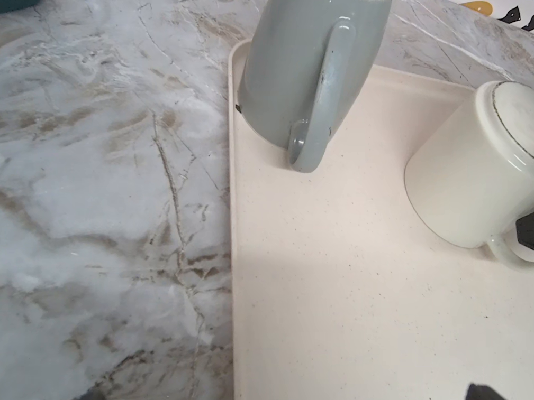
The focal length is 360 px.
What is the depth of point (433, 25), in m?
0.42
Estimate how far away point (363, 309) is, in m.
0.21
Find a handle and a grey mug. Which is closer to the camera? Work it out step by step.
Handle: at (503, 248), depth ≈ 25.3 cm
Grey mug: at (310, 56), depth ≈ 19.6 cm
Depths: 19.6 < 25.3
Closer to the camera: grey mug
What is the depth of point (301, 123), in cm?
22.1
